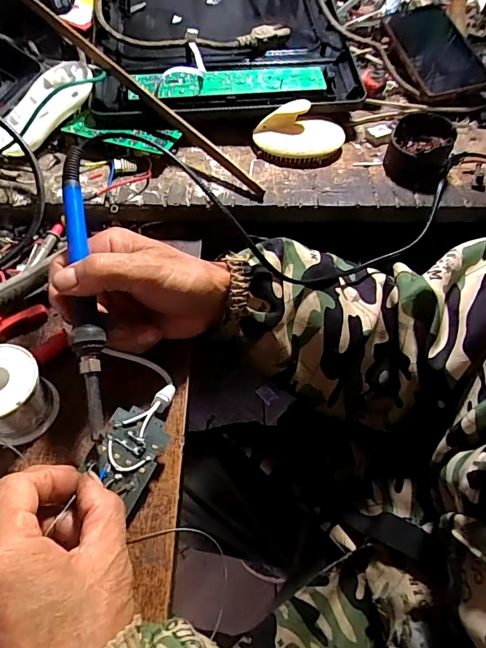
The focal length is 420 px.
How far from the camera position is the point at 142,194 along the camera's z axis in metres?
0.39

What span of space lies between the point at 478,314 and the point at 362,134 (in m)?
0.24

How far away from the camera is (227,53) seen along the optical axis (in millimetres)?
470

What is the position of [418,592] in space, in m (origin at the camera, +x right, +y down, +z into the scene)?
(0.163, 0.249, 0.385)

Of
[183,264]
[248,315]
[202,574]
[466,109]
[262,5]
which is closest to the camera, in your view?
[183,264]

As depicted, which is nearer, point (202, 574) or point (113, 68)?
point (113, 68)

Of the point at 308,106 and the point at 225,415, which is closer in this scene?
the point at 308,106

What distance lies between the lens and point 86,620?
0.594 feet

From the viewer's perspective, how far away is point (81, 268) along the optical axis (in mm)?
258

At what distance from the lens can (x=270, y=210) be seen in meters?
0.40

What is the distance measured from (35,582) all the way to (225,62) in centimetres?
50.4

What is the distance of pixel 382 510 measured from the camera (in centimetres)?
45.5

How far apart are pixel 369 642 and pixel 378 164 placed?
1.618ft

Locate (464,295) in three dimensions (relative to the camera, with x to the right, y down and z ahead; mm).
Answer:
(200, -26, 375)

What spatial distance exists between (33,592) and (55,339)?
187 millimetres

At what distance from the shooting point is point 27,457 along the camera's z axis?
28.4 cm

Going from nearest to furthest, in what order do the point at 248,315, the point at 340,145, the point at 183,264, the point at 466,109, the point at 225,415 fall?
1. the point at 183,264
2. the point at 248,315
3. the point at 340,145
4. the point at 466,109
5. the point at 225,415

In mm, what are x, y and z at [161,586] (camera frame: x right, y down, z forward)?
(-48, 157, 248)

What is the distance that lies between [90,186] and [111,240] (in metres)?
0.14

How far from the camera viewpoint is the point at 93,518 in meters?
0.22

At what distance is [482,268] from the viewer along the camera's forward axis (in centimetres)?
38.9

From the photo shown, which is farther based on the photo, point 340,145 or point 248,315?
point 340,145
